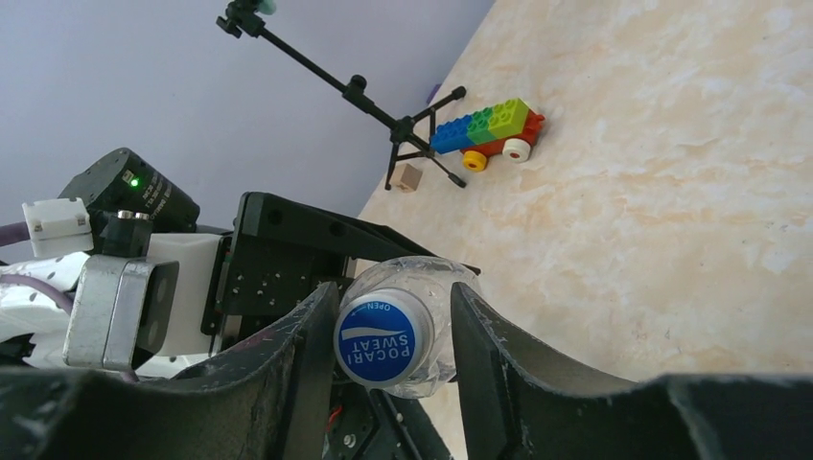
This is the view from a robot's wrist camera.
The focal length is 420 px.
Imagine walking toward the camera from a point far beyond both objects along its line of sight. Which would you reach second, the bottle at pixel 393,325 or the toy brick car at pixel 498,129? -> The bottle.
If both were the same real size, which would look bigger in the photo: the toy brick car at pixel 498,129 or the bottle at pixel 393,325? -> The bottle.
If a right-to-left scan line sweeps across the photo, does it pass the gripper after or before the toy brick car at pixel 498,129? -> After.
